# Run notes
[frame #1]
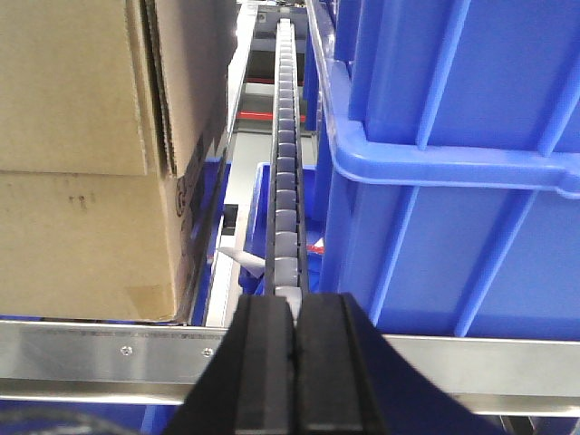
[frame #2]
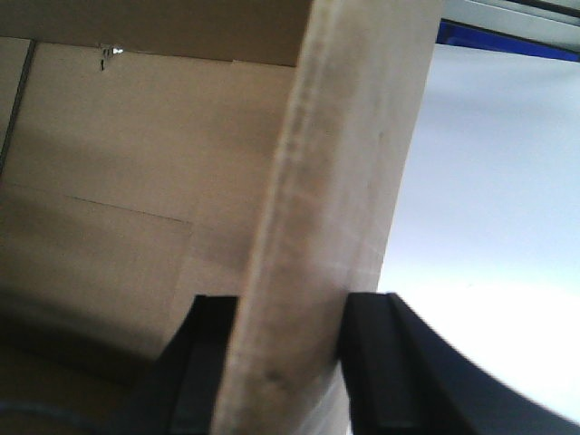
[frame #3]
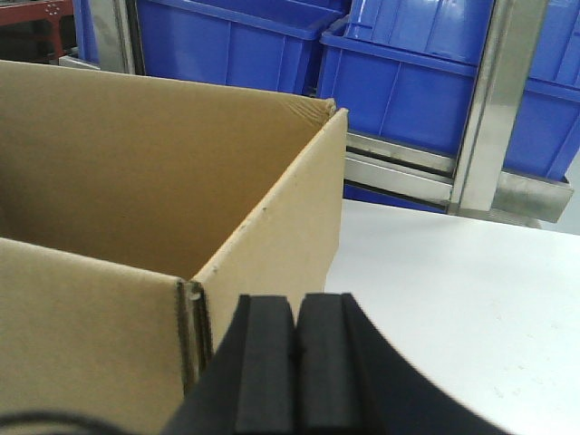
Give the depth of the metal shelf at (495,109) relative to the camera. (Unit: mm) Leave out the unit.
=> 677
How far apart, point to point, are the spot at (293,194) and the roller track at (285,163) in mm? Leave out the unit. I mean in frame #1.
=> 69
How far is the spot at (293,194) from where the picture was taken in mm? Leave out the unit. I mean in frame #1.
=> 525
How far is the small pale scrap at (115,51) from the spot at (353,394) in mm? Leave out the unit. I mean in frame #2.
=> 377
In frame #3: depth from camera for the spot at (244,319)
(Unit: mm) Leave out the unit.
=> 99
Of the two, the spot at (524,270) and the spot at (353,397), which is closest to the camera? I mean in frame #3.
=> spot at (353,397)
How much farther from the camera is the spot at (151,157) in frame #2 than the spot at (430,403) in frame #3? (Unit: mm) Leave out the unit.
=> 294
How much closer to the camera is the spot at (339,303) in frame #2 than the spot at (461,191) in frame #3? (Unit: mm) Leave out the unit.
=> 653
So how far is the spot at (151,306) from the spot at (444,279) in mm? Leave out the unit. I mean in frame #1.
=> 206
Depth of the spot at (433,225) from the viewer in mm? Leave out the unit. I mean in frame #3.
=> 712
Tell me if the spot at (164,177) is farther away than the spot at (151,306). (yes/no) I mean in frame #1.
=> No
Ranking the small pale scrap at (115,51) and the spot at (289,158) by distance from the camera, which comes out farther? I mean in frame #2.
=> small pale scrap at (115,51)
